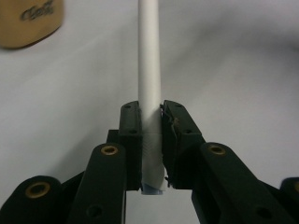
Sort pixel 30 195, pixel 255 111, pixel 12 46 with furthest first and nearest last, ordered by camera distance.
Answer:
pixel 255 111 > pixel 12 46 > pixel 30 195

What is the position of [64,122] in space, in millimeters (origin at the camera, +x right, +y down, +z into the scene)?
(-66, 8, 154)

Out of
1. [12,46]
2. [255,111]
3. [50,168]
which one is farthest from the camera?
[255,111]

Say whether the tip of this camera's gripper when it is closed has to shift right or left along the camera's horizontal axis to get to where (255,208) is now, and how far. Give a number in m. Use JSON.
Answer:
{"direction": "right", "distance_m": 0.026}

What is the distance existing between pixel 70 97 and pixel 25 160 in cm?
6.0

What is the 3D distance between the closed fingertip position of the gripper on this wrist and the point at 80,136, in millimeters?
66

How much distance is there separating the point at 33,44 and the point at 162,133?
6.60 inches

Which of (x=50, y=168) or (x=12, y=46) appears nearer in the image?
(x=50, y=168)

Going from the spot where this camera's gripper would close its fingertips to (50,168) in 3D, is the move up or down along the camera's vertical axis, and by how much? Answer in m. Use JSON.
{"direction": "down", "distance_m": 0.032}

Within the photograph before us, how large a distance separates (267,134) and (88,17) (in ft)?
0.735

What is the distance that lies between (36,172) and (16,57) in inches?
4.30

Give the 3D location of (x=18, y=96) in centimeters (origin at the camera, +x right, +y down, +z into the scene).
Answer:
(-10.6, -1.2, 15.4)

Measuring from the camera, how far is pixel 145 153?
89 mm

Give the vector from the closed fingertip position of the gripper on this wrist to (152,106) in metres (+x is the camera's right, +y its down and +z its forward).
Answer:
(0.002, -0.010, -0.023)

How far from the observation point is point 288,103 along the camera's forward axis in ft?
0.768

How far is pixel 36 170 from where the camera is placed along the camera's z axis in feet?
0.431

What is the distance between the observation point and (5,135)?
137 mm

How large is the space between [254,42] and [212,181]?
27.6cm

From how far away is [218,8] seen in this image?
304 mm

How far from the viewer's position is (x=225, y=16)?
0.979ft

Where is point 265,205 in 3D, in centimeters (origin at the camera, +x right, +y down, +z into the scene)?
(2.8, 2.3, 5.1)

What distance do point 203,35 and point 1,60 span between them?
22.5 centimetres

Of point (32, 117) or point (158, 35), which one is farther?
point (32, 117)

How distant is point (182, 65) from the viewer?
0.222 meters

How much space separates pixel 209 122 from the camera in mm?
192

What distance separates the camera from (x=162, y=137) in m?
0.090

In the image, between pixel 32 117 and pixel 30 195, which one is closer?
pixel 30 195
